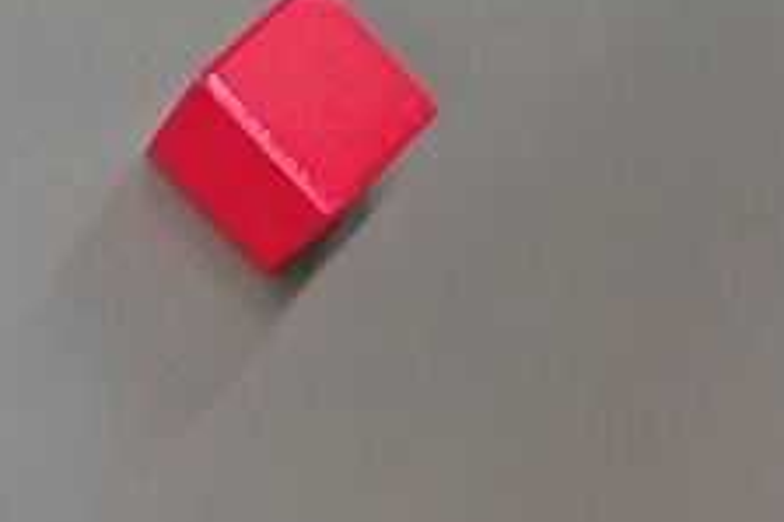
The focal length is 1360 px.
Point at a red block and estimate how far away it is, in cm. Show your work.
Position in the image: (292, 120)
Opposite edges: (205, 211), (376, 40)
Span in the image = sqrt((376 - 205)**2 + (211 - 40)**2) = 242 px
True span ~ 6.5 cm
Distance from the camera = focal length * true span / span in the image = 1360 * 6.5 / 242 = 36.5 cm
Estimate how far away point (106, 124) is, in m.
0.374
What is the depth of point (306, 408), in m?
0.382
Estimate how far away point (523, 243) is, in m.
0.428
